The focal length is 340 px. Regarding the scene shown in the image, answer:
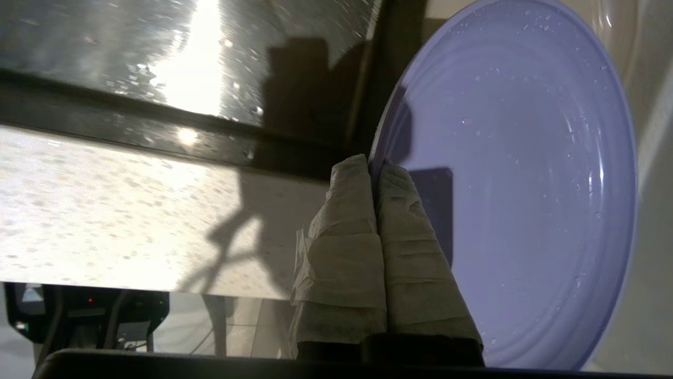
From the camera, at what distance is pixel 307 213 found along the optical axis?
10.09 inches

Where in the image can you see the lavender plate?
(525, 179)
